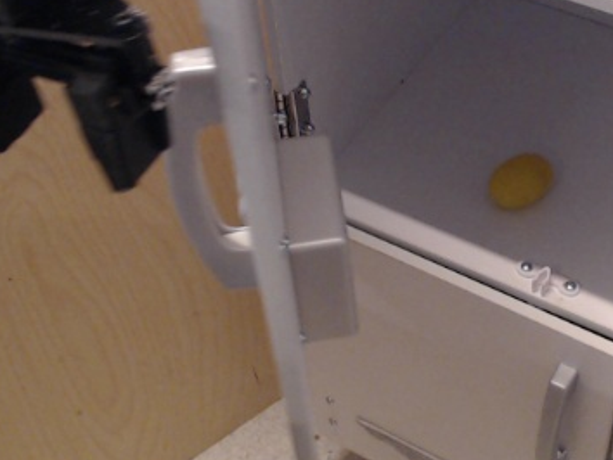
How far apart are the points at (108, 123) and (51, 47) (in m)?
0.033
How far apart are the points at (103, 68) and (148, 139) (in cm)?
4.5
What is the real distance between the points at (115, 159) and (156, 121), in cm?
2.3
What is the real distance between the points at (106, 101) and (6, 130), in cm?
7.7
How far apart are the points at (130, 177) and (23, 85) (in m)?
0.064
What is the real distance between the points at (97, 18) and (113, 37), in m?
0.011
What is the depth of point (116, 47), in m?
0.315
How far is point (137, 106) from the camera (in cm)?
33.0
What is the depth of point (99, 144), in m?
0.333
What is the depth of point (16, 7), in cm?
30.9
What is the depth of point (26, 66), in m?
0.336
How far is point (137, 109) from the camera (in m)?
0.345
